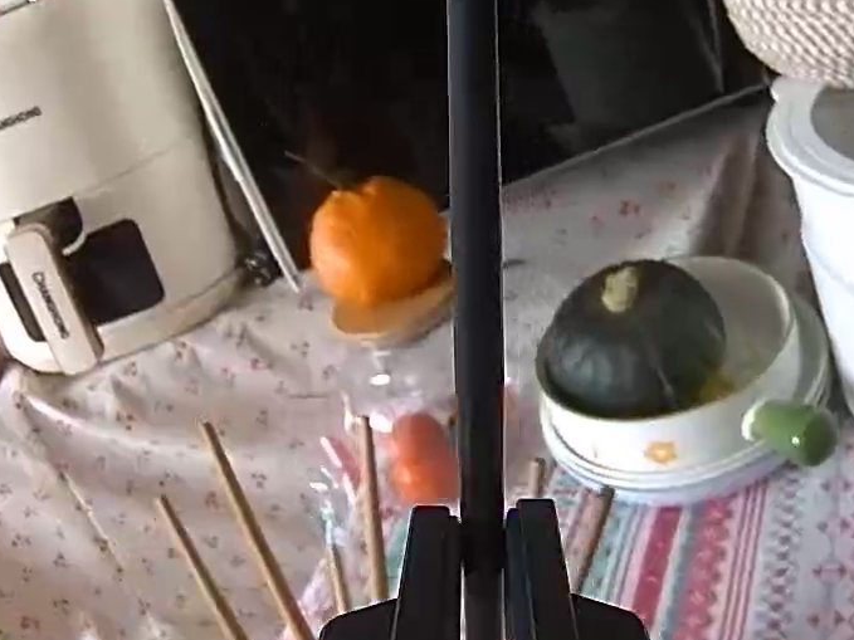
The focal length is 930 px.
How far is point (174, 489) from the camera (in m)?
0.755
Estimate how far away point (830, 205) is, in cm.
40.9
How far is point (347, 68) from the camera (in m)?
0.611
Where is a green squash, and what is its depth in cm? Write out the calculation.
Position in the image: (635, 342)
Edges: (541, 339), (725, 339)
Size in the image = 725 - 541 = 184 px
Physical size ≈ 10.5 cm
Distance from the camera = focal length * physical size / size in the image = 930 * 10.5 / 184 = 53.1 cm
